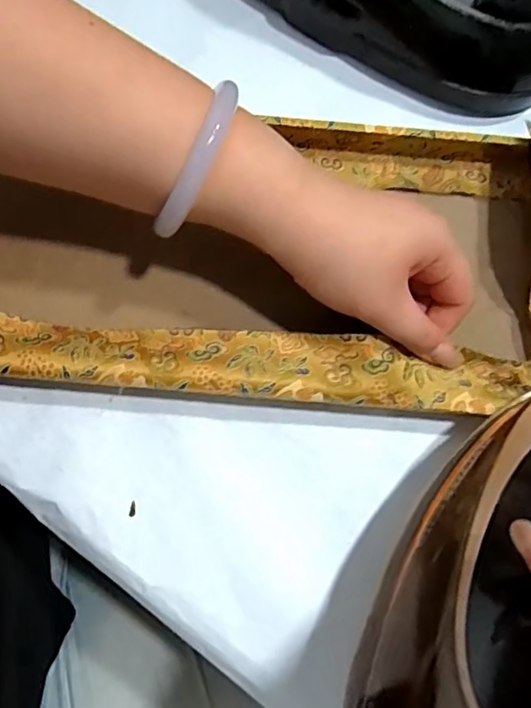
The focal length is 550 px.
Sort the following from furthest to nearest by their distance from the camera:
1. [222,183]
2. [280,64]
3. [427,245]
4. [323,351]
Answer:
[280,64], [323,351], [427,245], [222,183]

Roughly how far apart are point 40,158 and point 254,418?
0.188 metres

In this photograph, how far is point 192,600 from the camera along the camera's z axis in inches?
12.54

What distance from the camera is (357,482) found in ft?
1.105

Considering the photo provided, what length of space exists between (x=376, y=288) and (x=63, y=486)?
206mm

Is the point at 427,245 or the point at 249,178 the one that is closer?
the point at 249,178

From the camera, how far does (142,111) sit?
0.229m

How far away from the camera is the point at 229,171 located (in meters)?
0.246

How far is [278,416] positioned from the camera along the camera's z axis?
0.337 m

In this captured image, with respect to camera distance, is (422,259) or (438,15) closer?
(422,259)

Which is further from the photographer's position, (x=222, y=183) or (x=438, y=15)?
(x=438, y=15)

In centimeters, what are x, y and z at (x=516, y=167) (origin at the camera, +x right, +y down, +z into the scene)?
(16.1, -12.4, 36.8)

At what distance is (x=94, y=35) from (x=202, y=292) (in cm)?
15.7

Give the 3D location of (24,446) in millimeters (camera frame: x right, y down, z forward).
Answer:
(-142, 53, 314)

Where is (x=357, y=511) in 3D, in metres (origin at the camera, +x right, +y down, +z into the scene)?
(0.050, 0.088, 0.335)

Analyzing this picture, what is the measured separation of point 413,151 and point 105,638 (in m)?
0.416

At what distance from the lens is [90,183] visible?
0.258 meters

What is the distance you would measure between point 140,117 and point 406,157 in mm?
200

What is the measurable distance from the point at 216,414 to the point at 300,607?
0.113m

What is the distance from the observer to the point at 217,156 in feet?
0.803

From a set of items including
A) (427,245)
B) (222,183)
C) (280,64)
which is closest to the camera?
(222,183)

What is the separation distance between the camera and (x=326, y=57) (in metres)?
0.367

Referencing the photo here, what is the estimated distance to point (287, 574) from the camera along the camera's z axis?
0.325m
